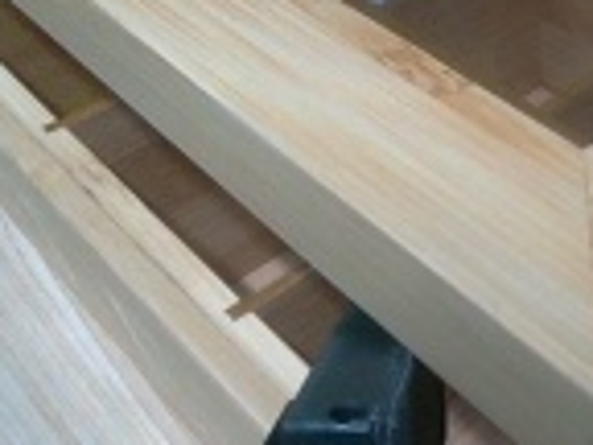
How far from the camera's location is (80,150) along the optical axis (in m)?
0.189

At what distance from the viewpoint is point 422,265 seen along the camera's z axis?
3.21 inches

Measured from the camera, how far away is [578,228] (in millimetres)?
82

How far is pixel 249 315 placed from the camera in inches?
5.37

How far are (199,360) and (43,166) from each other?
69 mm

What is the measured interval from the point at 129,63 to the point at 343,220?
2.20 inches

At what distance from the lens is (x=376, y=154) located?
94mm

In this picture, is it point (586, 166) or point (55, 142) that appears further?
point (55, 142)

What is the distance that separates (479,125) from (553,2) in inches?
6.87

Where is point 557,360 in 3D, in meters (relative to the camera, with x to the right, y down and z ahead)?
(0.021, 0.011, 0.070)

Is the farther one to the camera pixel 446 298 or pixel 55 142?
pixel 55 142

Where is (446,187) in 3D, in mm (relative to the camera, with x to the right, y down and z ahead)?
(15, -4, 89)

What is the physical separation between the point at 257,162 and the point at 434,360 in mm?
31

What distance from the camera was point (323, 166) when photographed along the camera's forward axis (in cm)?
9.3

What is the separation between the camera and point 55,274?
27.7cm

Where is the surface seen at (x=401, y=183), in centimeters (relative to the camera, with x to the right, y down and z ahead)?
(1.1, -0.4, 9.0)

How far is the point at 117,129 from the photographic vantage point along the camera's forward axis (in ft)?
0.636

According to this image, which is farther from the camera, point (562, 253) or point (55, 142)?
point (55, 142)

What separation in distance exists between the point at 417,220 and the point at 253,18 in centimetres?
5.4

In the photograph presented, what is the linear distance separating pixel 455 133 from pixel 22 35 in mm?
154

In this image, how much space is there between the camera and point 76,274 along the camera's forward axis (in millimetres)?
229
